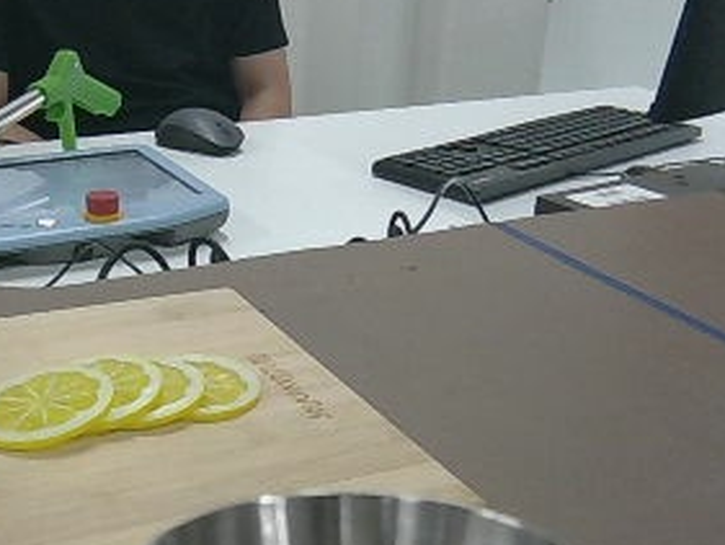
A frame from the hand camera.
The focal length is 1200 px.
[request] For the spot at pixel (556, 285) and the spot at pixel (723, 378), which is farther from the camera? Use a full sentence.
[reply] For the spot at pixel (556, 285) versus the spot at pixel (723, 378), the deeper object is the spot at pixel (556, 285).
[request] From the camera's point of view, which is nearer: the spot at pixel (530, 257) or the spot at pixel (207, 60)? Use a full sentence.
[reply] In the depth comparison of the spot at pixel (530, 257) and the spot at pixel (207, 60), the closer one is the spot at pixel (530, 257).
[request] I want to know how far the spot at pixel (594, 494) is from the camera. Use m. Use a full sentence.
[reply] Relative to the camera, the spot at pixel (594, 494) sits at a depth of 0.495 metres.
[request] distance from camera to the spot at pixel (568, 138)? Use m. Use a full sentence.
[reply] The spot at pixel (568, 138) appears at a camera distance of 1.413 metres.
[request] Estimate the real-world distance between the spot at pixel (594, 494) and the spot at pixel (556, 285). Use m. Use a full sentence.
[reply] The direct distance between the spot at pixel (594, 494) and the spot at pixel (556, 285) works out to 0.242 metres.
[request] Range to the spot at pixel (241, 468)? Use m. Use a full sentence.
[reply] Judging by eye, the spot at pixel (241, 468) is 0.458 metres from the camera.
